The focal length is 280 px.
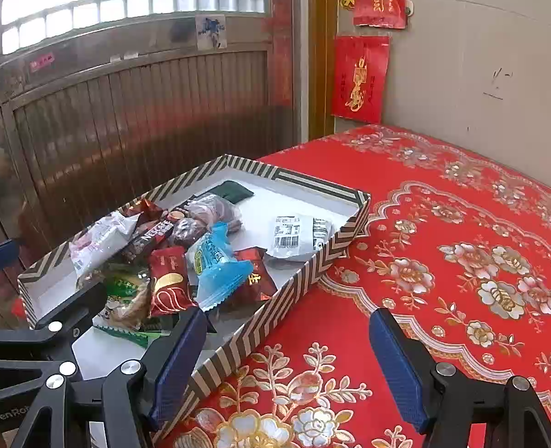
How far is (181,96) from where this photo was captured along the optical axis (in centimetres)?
54.0

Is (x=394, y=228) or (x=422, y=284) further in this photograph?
(x=394, y=228)

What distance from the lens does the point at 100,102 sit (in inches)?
16.59

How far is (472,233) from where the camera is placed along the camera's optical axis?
287mm

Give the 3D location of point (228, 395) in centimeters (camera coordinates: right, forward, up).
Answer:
(-3.2, 15.7, -11.0)

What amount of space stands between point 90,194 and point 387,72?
0.766 m

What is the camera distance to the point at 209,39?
0.509 meters

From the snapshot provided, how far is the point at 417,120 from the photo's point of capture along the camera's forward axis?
0.639 m

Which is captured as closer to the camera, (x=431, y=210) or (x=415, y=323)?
(x=415, y=323)

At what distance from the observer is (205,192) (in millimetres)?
365

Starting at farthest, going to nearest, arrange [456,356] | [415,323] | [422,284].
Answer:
[422,284] > [415,323] > [456,356]

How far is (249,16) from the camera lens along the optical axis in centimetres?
54.5

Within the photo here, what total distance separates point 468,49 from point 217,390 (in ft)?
2.559

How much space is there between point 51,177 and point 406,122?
2.722 ft

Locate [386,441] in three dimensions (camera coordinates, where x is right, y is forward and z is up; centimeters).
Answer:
(6.6, 12.2, -13.0)

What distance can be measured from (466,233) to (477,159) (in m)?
0.349

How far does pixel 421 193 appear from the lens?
368 millimetres

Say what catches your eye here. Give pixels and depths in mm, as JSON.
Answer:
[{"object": "red flowered tablecloth", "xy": [497, 265], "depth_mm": 240}]
